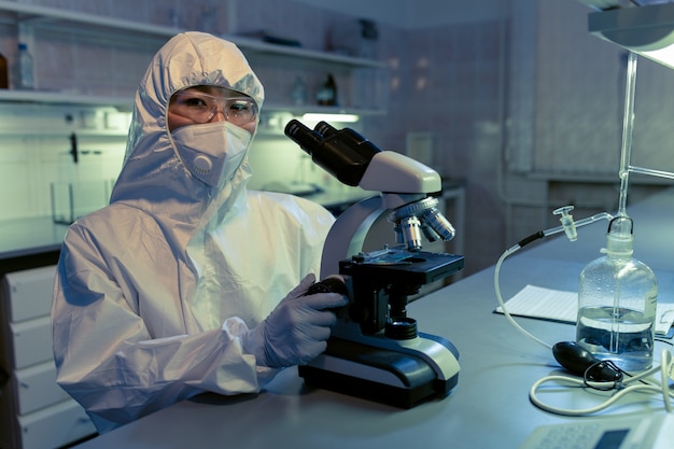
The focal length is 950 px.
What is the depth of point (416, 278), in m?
1.17
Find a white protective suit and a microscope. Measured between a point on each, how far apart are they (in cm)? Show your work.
White protective suit: pixel (174, 262), depth ≈ 153.8 cm
Microscope: pixel (380, 275), depth ≈ 120.3 cm
Offset in the image plane ≈ 31.7 cm
Depth offset = 153.8 - 120.3 = 33.5 cm
Straight-line distance = sqrt(offset in the image plane^2 + depth offset^2) = sqrt(31.7^2 + 33.5^2) = 46.1 cm
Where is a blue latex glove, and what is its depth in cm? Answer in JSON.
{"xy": [295, 327], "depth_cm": 124.0}
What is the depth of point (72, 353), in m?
1.38
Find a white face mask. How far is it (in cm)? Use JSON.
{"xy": [211, 150], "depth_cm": 152.7}
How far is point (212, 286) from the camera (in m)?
1.58
